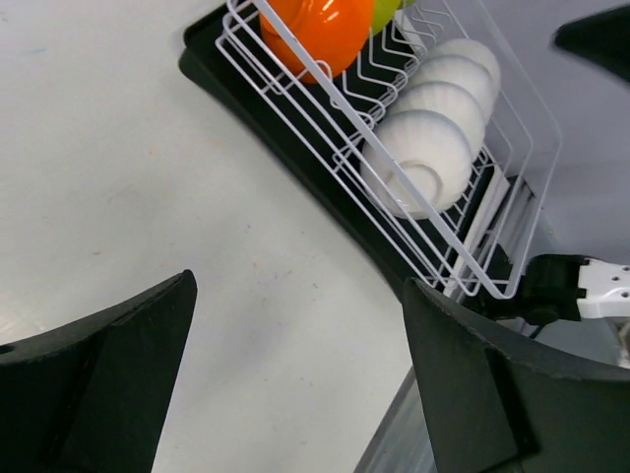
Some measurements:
Question: Which one's further back, the surface at (531, 133) or the surface at (341, 247)?
Answer: the surface at (531, 133)

Question: which is deeper the surface at (271, 457) or the surface at (398, 342)
Answer: the surface at (398, 342)

Question: Compare the depth of the surface at (148, 396) and the surface at (465, 193); which is closer to the camera?
Answer: the surface at (148, 396)

